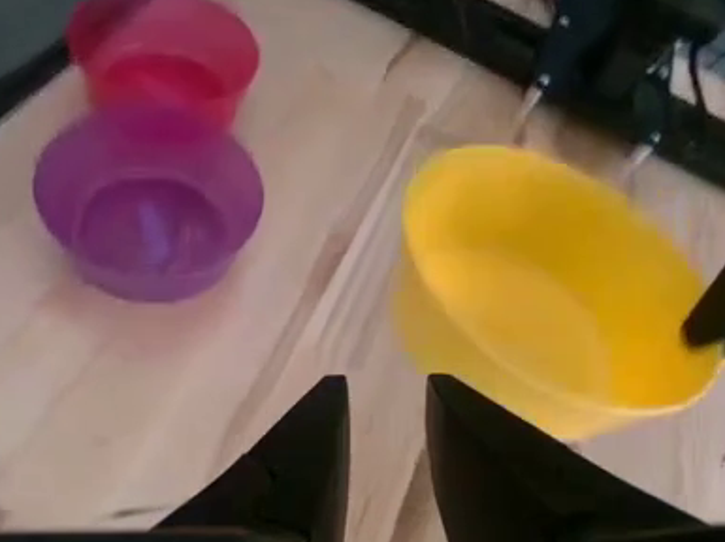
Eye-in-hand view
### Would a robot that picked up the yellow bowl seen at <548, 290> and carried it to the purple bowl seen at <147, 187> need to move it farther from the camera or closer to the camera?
farther

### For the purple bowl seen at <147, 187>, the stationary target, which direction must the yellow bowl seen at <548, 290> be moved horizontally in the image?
left

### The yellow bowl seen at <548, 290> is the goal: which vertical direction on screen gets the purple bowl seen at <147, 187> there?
down

